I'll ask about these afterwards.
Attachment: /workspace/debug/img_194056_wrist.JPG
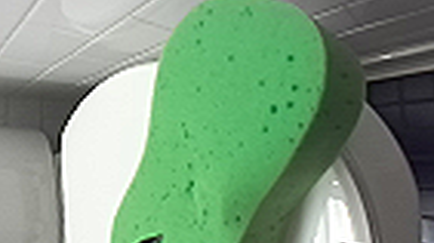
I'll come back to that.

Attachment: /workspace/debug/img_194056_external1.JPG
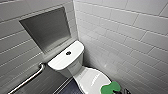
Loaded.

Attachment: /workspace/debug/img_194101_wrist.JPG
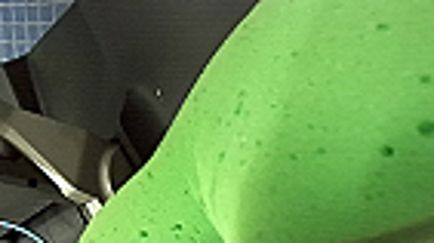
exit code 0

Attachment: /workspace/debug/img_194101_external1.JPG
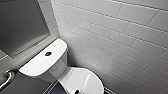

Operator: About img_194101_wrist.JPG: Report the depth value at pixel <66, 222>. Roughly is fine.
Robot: 26 cm
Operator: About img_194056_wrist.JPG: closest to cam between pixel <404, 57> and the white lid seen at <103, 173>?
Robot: the white lid seen at <103, 173>
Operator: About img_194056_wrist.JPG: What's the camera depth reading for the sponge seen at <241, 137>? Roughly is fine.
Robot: 14 cm
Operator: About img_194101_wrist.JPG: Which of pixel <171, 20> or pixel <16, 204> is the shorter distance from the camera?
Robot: pixel <16, 204>
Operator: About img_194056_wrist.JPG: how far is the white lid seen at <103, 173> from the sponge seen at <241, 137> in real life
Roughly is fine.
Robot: 29 cm
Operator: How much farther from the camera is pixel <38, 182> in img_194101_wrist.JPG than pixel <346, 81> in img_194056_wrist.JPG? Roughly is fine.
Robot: 10 cm
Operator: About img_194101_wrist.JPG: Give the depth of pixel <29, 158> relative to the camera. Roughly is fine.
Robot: 23 cm
